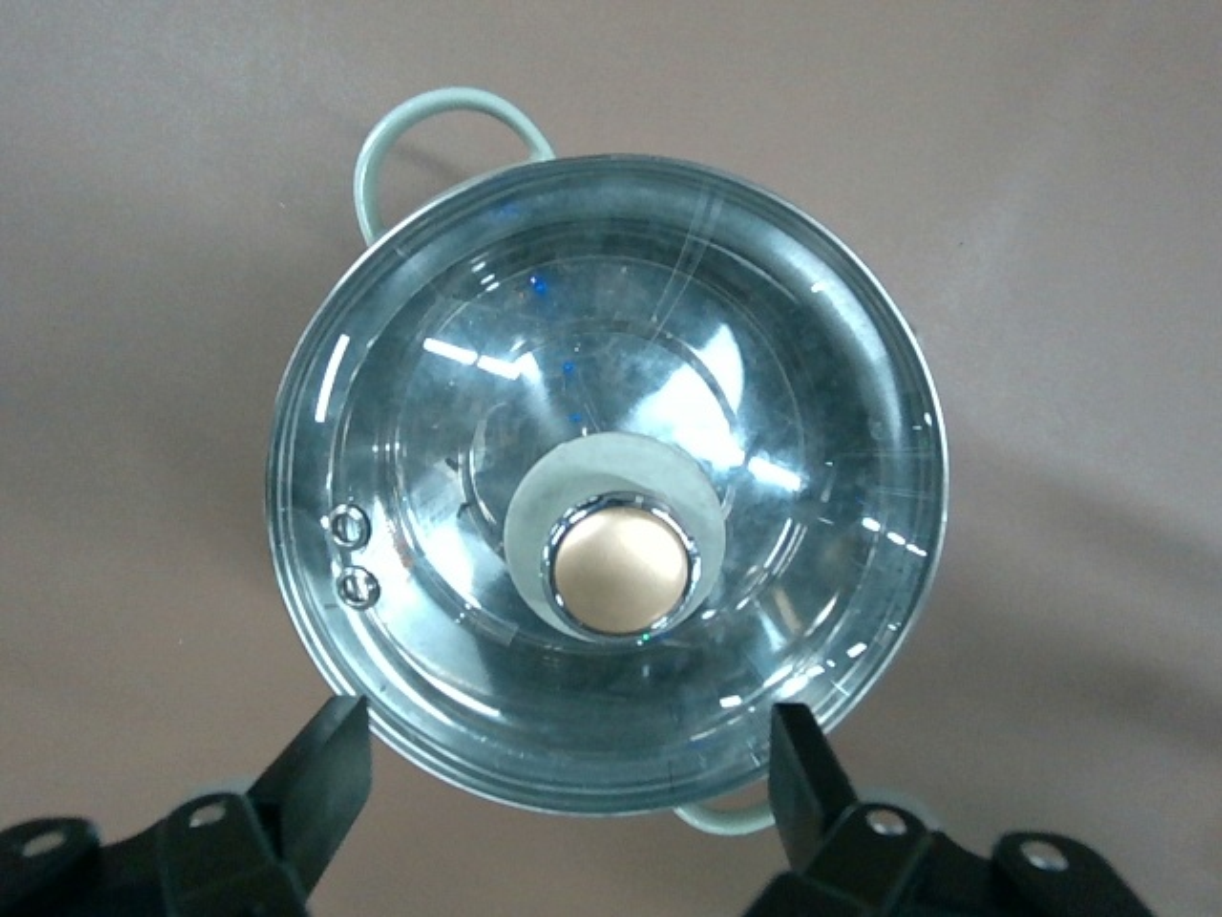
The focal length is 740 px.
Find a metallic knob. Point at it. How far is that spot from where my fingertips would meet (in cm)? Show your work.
Where the fingertips would meet: at (570, 746), depth ≈ 16.4 cm
Metallic knob: at (621, 564), depth ≈ 19.7 cm
Forward = object depth − fingertip depth = 19.7 − 16.4 = 3.3 cm
Right of the fingertips ≈ 1.2 cm
Down from the fingertips ≈ -3.6 cm
Distance = √(forward² + right² + down²) = √(3.3² + 1.2² + (-3.6)²) = 5.0 cm
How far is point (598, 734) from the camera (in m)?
0.287
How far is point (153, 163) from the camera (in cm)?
35.1
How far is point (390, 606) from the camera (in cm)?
26.9
